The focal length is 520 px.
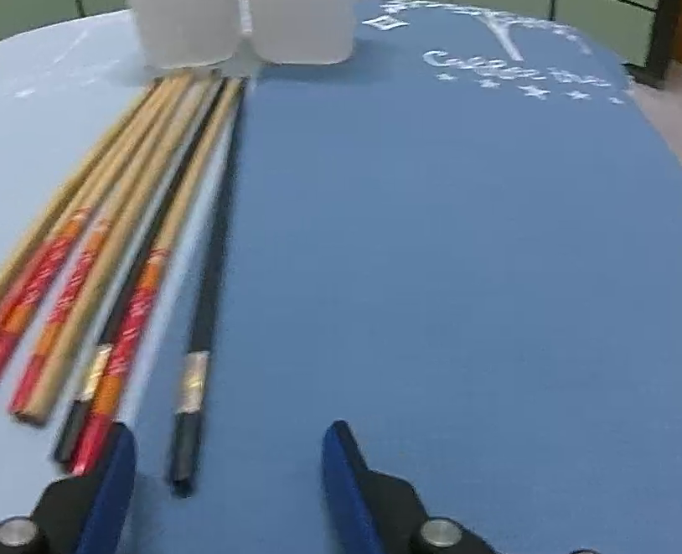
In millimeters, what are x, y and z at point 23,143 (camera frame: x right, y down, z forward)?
(-178, -81, 248)

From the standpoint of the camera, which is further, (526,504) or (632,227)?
(632,227)

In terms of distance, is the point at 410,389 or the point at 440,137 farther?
the point at 440,137

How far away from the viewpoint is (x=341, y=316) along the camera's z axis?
0.536 feet

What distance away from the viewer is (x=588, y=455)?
131 mm

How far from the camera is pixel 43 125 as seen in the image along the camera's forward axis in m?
0.26

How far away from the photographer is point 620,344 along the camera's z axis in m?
0.16

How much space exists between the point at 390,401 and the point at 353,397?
11mm

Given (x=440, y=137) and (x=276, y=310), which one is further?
(x=440, y=137)

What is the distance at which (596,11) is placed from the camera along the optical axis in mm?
1457

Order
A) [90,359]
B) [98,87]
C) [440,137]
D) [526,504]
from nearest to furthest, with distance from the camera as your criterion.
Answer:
[526,504]
[90,359]
[440,137]
[98,87]

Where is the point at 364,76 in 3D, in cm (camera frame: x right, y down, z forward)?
(1.7, -11.6, 28.6)

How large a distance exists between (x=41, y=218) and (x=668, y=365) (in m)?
0.25

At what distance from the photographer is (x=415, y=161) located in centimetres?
22.5

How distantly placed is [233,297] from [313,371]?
3.9cm

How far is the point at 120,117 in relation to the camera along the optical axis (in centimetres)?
25.3

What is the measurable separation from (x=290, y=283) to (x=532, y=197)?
0.11m

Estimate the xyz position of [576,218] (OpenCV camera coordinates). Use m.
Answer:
(0.101, -0.025, 0.202)

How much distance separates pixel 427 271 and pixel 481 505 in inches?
3.25

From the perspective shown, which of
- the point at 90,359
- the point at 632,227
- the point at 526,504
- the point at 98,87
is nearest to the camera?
the point at 526,504

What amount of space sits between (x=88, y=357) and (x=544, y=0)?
186.7cm

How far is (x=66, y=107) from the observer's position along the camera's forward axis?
10.85 inches

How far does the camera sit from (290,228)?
0.629ft
